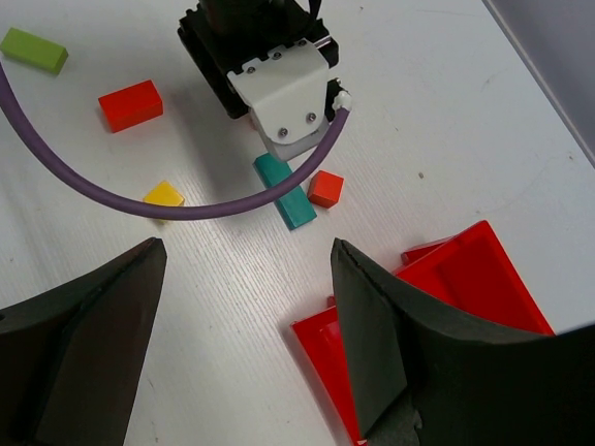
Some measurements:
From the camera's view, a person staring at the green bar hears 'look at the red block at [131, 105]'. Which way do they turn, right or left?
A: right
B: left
A
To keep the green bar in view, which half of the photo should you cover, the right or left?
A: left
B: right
B
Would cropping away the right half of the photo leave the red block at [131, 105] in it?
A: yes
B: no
A
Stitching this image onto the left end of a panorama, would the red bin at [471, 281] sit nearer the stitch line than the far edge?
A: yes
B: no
A
